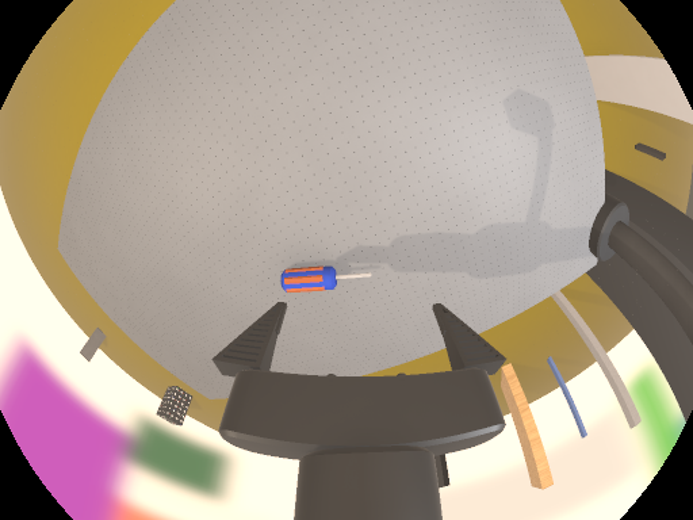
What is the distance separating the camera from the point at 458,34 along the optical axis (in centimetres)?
10.2

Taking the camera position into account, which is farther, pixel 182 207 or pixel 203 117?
pixel 182 207

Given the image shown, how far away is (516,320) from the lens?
1326 mm

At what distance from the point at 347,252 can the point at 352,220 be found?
0.03m

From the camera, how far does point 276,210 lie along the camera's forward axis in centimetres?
18.6

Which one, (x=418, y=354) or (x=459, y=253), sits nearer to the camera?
(x=459, y=253)

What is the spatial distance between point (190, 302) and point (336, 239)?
210 mm

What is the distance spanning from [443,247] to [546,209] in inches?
4.95

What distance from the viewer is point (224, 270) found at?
0.22 m

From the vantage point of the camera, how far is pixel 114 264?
22.1cm

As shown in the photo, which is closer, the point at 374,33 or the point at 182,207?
the point at 374,33

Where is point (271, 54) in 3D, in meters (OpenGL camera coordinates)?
(-0.054, 0.148, -0.117)

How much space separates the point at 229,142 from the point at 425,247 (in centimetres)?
18.9

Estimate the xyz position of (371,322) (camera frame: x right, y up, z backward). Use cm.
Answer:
(2.8, -7.1, -25.7)

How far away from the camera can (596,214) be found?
0.559ft

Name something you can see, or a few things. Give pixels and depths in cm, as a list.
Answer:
- screwdriver [313,279]: 19.8 cm

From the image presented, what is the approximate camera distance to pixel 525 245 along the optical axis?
0.654 feet

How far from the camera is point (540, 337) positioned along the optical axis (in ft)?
4.87
